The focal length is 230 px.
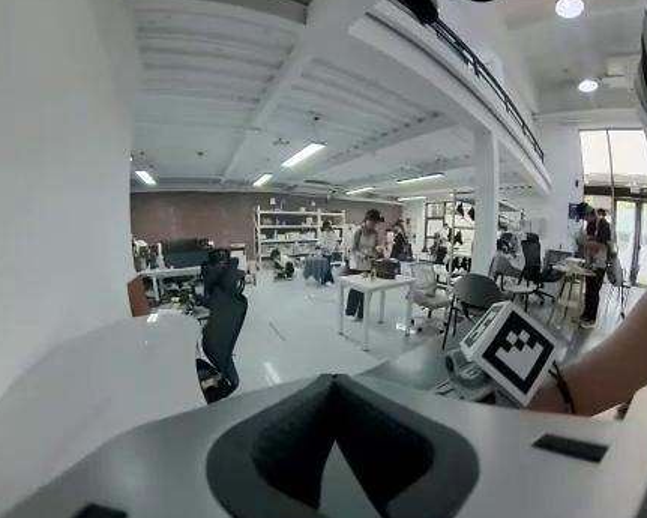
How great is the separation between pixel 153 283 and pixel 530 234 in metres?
6.452

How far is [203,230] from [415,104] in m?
4.771

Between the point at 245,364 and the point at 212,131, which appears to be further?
the point at 212,131

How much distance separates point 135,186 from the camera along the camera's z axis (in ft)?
13.871

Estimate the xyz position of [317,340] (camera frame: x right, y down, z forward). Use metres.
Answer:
(-0.075, 0.995, 2.677)

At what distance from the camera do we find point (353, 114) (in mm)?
2687

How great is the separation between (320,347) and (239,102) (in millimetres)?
3034

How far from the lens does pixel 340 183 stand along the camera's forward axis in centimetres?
506.3

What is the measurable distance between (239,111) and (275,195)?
105.15 inches

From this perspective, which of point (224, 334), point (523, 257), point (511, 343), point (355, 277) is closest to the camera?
point (511, 343)

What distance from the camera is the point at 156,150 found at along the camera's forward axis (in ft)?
10.767

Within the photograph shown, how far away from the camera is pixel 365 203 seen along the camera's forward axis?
520.4 centimetres

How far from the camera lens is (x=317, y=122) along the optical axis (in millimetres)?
2908

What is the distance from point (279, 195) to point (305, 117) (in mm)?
2486

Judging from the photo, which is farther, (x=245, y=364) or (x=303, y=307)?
(x=303, y=307)

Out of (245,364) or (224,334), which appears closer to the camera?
(224,334)

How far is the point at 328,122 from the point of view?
2.911 m

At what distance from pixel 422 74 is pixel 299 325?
3.148 meters

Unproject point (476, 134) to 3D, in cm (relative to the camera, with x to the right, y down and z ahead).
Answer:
(193.1, -160.1, 236.8)

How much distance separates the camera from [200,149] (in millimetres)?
3548

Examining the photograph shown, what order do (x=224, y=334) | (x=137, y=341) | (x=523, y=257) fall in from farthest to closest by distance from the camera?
(x=523, y=257) > (x=224, y=334) > (x=137, y=341)

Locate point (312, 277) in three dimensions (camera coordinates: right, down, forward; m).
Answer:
(-0.240, 0.410, 5.127)

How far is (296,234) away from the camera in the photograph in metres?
5.145
